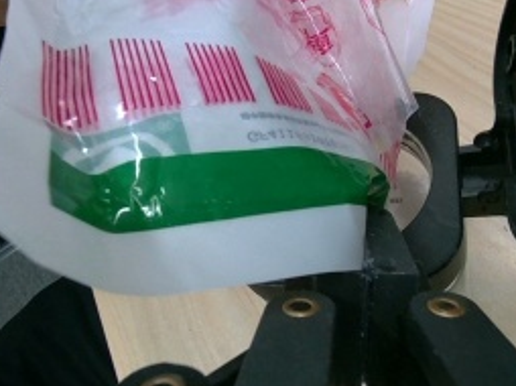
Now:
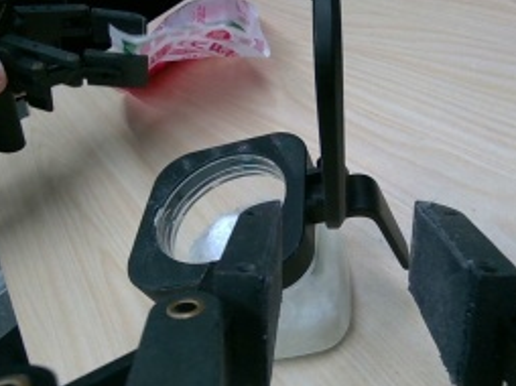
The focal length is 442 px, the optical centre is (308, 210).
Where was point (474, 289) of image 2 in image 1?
on the gripper
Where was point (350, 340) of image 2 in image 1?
hidden
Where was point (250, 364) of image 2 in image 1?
on the gripper
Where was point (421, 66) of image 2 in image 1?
out of view
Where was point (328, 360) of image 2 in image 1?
hidden
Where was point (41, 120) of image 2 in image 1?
hidden
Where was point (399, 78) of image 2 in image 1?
out of view
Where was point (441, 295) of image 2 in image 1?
on the gripper
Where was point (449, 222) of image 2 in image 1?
on the gripper
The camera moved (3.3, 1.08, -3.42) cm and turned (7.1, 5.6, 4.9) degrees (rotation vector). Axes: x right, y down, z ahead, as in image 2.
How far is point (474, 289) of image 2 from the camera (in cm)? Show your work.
In image 1: it moves with the camera, so can't triangulate
Depth by eye ≈ 7.4 cm
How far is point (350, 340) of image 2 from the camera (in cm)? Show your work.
In image 1: hidden, so can't triangulate
Depth by eye ≈ 21.4 cm
